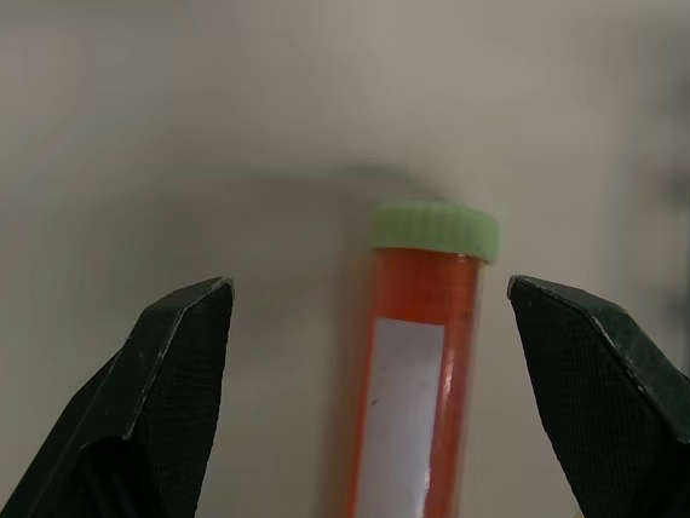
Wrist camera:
Question: What depth would a depth sensor at the camera report for point (340, 320)?
(1) 3.6 cm
(2) 5.7 cm
(3) 9.0 cm
(4) 14.2 cm
Answer: (4)

Question: dist point (644, 345) to point (340, 320)?
(1) 2.5 cm
(2) 5.6 cm
(3) 8.5 cm
(4) 3.7 cm
Answer: (3)

Question: I'd like the distance from the camera to point (338, 184).
(1) 14.6 cm
(2) 9.8 cm
Answer: (1)

Question: I need to know which of point (331, 437) and point (644, 345) is farther from the camera.
(1) point (331, 437)
(2) point (644, 345)
Answer: (1)

Question: I'm wondering how far point (338, 184) is from point (684, 265).
(1) 10.9 cm
(2) 6.1 cm
Answer: (1)

Question: camera to point (684, 265) distance pls
(1) 14.8 cm
(2) 28.7 cm
(3) 7.6 cm
Answer: (1)

